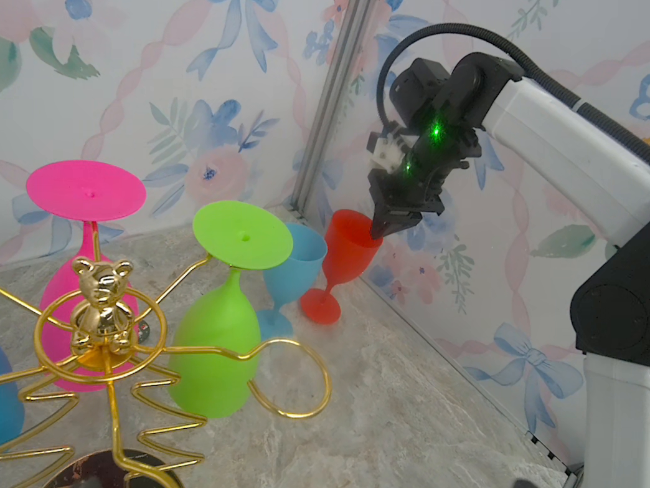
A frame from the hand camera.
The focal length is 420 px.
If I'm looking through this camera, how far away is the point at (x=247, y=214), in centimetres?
About 33 cm.
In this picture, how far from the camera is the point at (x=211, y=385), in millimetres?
About 342 mm.
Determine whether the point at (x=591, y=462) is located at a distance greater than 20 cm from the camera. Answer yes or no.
Yes.
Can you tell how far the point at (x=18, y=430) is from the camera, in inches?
About 12 in.
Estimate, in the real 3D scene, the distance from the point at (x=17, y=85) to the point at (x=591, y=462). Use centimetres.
About 73 cm.
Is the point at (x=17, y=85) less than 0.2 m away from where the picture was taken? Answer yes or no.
No.
